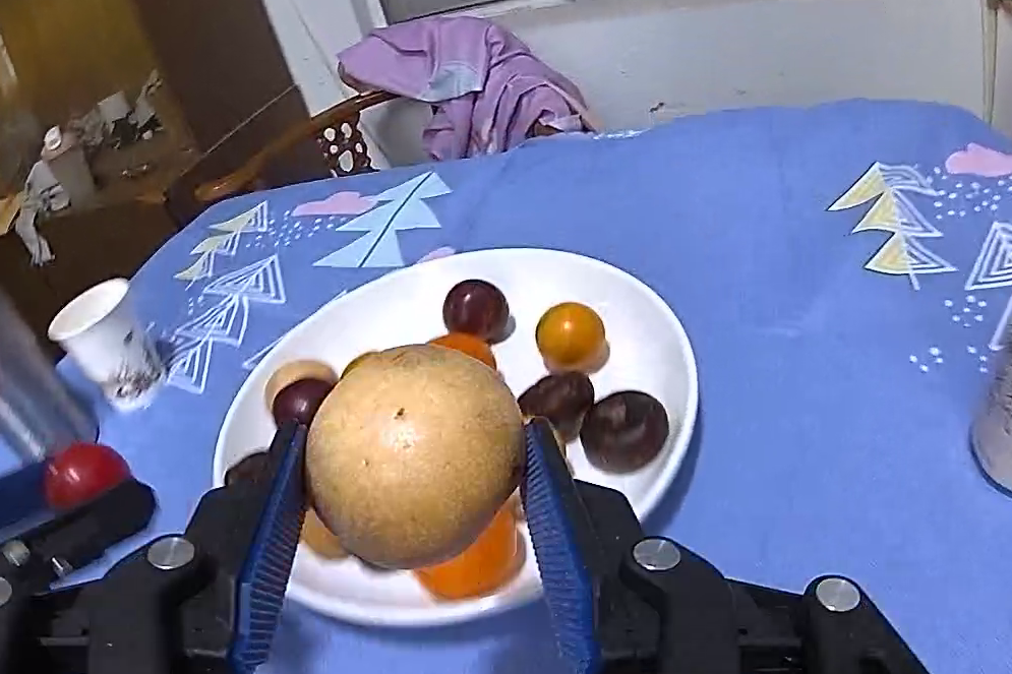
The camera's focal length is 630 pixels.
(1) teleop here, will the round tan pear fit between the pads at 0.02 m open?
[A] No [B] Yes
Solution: A
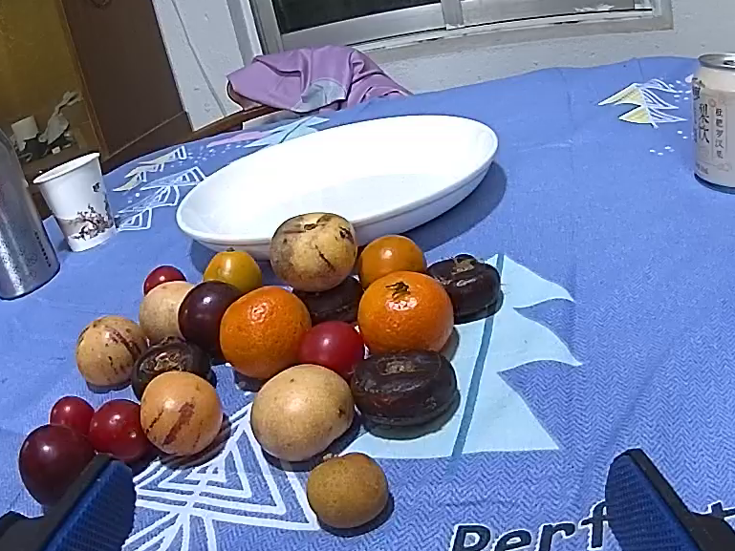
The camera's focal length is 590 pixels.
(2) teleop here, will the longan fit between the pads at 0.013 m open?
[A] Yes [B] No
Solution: B
